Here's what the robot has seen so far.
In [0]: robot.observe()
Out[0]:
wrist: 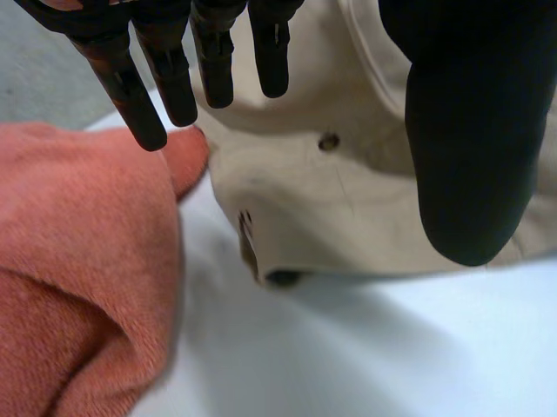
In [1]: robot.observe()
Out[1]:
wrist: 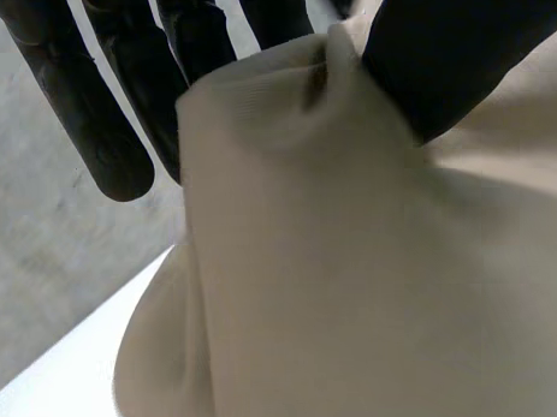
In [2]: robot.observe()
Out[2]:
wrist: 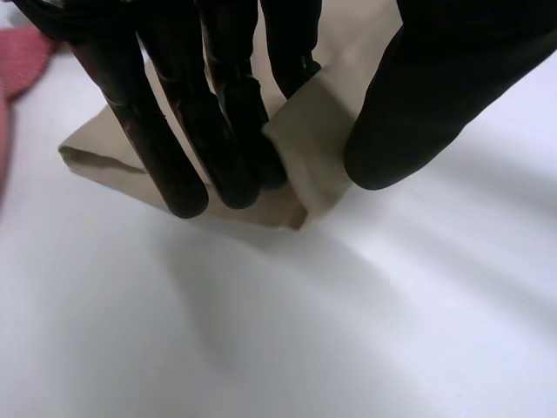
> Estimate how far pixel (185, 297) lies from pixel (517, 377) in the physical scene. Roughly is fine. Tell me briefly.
Around 16cm.
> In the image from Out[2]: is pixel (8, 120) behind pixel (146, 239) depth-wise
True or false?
true
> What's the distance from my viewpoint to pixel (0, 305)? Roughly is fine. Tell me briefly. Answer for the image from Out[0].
14cm from the camera.
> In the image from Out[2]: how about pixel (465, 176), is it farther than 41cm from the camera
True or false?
false
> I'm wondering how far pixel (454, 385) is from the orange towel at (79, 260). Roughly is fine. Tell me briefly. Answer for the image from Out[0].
Around 16cm.
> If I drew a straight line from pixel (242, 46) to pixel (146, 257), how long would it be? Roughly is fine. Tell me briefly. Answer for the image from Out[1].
That's roughly 41cm.
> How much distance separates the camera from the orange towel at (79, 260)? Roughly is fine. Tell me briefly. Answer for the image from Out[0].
15cm from the camera.
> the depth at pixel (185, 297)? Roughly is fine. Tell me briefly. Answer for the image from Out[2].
Looks like 19cm.
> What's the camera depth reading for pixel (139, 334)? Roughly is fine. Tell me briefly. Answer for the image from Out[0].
Its depth is about 15cm.
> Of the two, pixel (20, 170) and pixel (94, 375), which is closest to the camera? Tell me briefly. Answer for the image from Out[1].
pixel (94, 375)
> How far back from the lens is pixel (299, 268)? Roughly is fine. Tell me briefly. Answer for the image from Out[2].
Depth: 18cm.
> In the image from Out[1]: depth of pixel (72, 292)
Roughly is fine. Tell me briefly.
Its depth is about 66cm.
